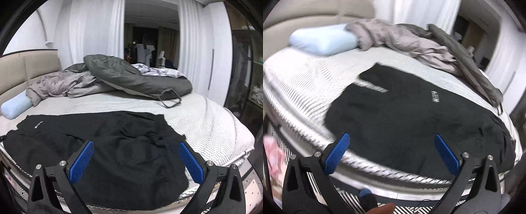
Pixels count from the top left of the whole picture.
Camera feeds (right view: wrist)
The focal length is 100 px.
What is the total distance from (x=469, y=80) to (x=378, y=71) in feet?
2.635

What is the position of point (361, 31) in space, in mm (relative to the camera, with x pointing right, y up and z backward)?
(-255, 616, -648)

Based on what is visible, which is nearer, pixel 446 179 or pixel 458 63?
pixel 446 179

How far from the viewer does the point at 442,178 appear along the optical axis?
140 mm

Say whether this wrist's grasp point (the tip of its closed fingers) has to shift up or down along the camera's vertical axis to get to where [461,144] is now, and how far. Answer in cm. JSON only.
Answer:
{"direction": "down", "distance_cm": 7.4}

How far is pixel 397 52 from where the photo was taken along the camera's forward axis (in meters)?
0.789

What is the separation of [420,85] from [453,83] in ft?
1.342

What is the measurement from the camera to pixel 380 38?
76.3cm

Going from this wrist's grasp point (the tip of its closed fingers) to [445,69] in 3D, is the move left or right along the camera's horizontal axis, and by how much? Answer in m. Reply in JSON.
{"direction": "right", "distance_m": 0.452}

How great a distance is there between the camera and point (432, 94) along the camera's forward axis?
0.354 metres

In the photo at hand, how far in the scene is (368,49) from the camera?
716 millimetres

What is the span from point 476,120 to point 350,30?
1013 millimetres

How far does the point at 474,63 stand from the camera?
0.617 metres

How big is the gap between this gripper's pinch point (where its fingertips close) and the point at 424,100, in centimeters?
21.5

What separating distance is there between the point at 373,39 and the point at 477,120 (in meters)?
0.920

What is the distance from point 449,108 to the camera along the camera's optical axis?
0.315 metres

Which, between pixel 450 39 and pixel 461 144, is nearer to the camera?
pixel 461 144

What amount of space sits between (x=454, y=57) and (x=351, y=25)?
937 mm

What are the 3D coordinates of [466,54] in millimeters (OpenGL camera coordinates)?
(665, 457, -644)

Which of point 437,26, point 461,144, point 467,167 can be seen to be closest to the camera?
point 467,167

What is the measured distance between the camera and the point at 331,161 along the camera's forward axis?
0.065 meters

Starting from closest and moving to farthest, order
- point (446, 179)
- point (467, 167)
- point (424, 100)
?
point (467, 167), point (446, 179), point (424, 100)

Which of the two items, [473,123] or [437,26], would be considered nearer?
[473,123]

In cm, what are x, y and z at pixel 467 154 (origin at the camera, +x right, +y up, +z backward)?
(6.6, -4.3, -6.3)

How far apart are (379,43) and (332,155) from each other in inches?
36.99

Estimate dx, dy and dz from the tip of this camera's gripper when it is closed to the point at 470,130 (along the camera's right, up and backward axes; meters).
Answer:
(0.259, -0.047, -0.128)

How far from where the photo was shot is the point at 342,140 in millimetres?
94
